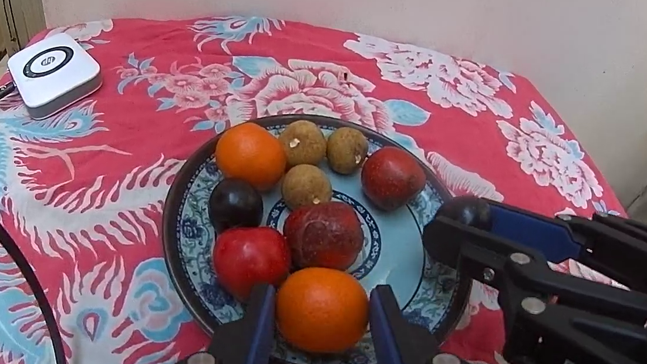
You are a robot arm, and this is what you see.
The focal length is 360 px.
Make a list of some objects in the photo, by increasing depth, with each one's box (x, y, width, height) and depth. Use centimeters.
1. small brown longan: [281, 164, 51, 47], 16.4 cm
2. small brown longan: [279, 120, 48, 48], 17.9 cm
3. white square device: [8, 33, 94, 86], 18.7 cm
4. small brown longan: [326, 127, 43, 48], 18.8 cm

